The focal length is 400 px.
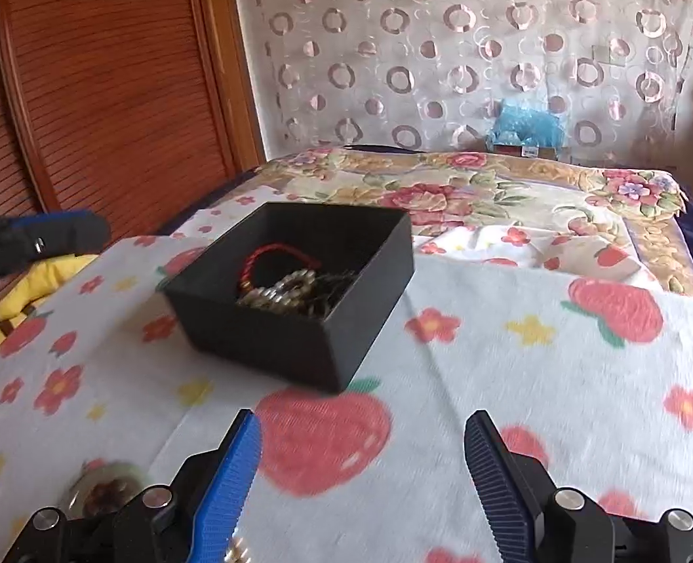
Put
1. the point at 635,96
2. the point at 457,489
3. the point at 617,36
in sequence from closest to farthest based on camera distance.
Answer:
the point at 457,489
the point at 617,36
the point at 635,96

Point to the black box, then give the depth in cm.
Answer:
(261,335), 22.0 cm

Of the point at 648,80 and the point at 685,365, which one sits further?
the point at 648,80

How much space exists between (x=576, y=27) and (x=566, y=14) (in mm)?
75

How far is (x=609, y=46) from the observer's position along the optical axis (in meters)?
1.32

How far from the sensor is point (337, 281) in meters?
0.27

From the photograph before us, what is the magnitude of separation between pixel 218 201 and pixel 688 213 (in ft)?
4.53

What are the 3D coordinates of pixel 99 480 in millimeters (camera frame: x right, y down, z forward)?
(-143, 109, 178)

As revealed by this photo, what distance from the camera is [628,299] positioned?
0.25 m

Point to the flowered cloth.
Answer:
[562,401]

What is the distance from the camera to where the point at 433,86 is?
1823 millimetres

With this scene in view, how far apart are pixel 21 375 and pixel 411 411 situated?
1.168 feet

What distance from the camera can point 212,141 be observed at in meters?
1.29

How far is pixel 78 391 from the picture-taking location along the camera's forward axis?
25.7 cm

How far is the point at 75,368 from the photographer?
0.923 ft

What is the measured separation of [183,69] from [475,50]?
52.08 inches

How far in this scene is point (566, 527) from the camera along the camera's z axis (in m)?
0.06

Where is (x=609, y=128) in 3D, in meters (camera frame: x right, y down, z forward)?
(1.232, -0.766, 1.529)

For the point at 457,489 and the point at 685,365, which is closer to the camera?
the point at 457,489
